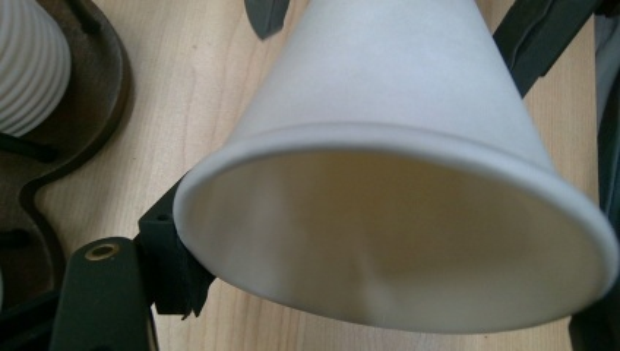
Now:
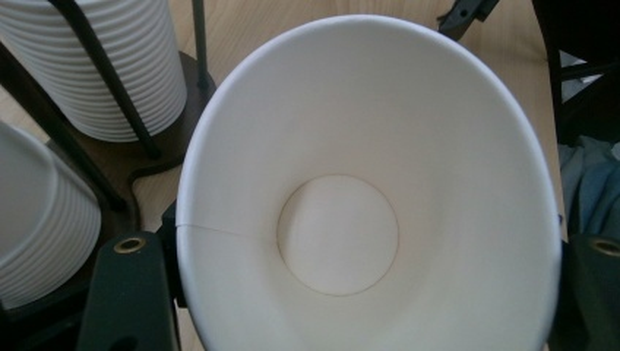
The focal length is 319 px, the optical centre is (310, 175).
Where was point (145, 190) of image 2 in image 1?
[56, 202]
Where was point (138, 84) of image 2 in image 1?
out of view
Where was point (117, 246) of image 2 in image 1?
on the gripper
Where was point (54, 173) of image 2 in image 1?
out of view
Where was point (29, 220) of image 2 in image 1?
out of view
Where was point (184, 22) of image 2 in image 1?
out of view
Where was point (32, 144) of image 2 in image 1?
out of view
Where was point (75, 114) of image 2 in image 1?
out of view
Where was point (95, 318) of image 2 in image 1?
on the gripper
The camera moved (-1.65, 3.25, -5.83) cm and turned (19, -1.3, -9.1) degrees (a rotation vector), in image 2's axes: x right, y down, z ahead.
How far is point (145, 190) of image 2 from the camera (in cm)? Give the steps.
In image 1: (56, 202)
Lens distortion: small
Corrected for the turn = (56, 202) rotated by (-19, 1.3, 9.1) degrees = (42, 270)
Shift in x = 42 - 145 = -103 px
Pixels from centre = 42 - 310 = -268 px
Depth = (focal length * move right - pixels from centre * move ahead) / shift = (319 * (-1.65) - (-268) * (-5.83)) / (-103) = (-526.35 - 1562.44) / (-103) = -2088.79 / (-103) = 20.3 cm
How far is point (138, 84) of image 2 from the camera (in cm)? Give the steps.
In image 1: out of view, so can't triangulate
Estimated depth ≈ 16.8 cm
